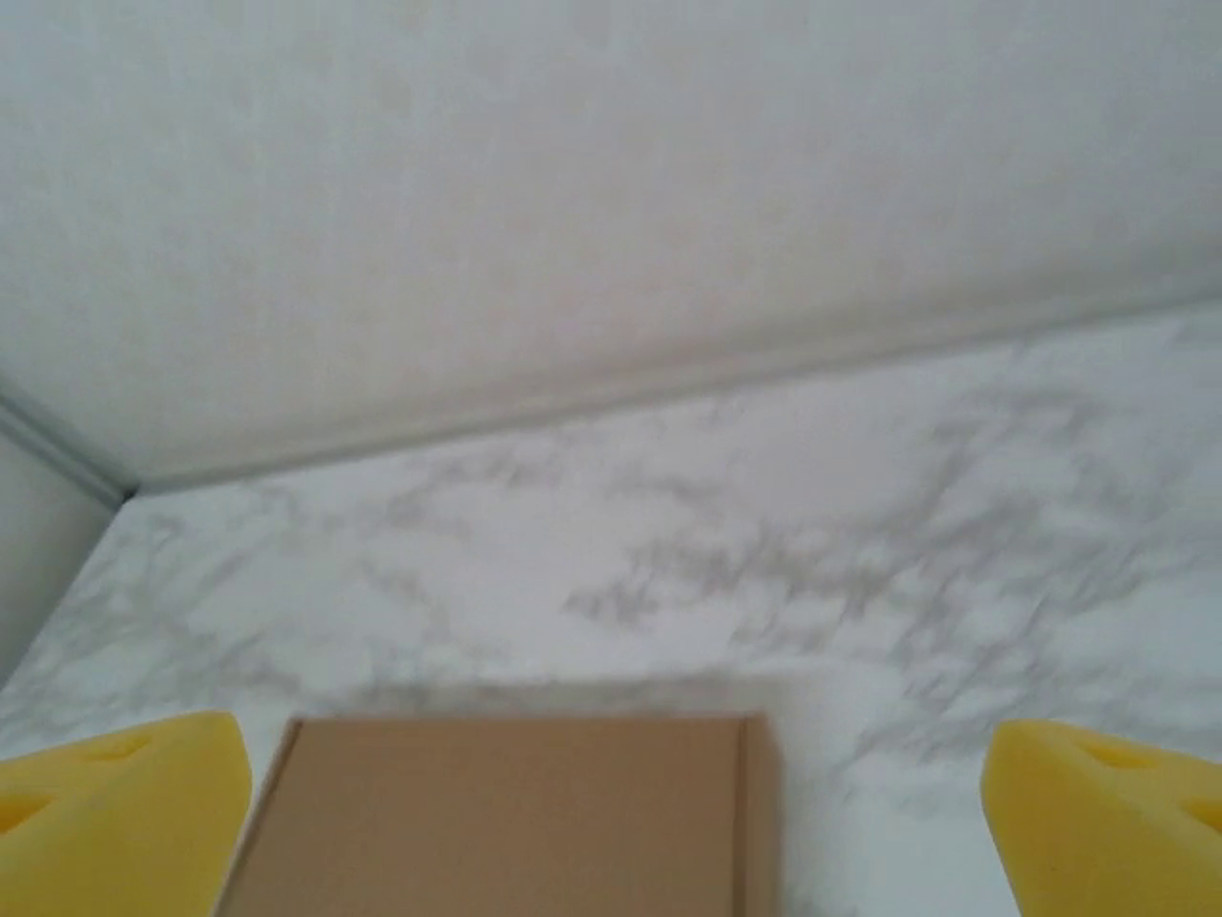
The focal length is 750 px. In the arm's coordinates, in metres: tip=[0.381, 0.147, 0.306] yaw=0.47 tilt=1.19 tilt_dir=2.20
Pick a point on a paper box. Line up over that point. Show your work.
Paper box: pixel (497, 812)
Where the gripper would land: below the image
Offset right in the image ~ -0.161 m
Offset up in the image ~ 0.082 m
Image right, in the arm's axes = (cos(yaw), sin(yaw)) = (cos(0.47), sin(0.47)) = (0.892, 0.453)
Image up, in the arm's axes = (-sin(yaw), cos(yaw)) = (-0.453, 0.892)
Move = offset right * image right + offset up * image up = -0.161 * (0.892, 0.453) + 0.082 * (-0.453, 0.892) = (-0.181, 0.000) m
Goal = tip + move = (0.381, 0.147) + (-0.181, 0.000) = (0.200, 0.147) m
Length of the move = sqrt((-0.181)**2 + 0.000**2) = 0.181 m
Already lined up (within 0.02 m)? 0.181 >= 0.02, so no
